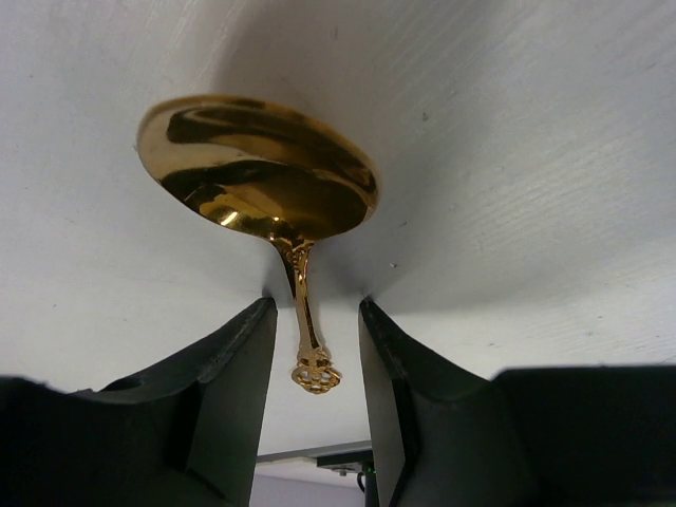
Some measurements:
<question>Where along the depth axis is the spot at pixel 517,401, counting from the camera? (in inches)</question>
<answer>1.3 inches</answer>
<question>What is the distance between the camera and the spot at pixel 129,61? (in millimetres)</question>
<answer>70 millimetres</answer>
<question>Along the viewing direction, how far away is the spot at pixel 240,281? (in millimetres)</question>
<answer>134 millimetres</answer>
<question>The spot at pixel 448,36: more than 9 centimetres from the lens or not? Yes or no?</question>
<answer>No</answer>
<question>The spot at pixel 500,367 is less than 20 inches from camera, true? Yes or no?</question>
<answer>Yes</answer>
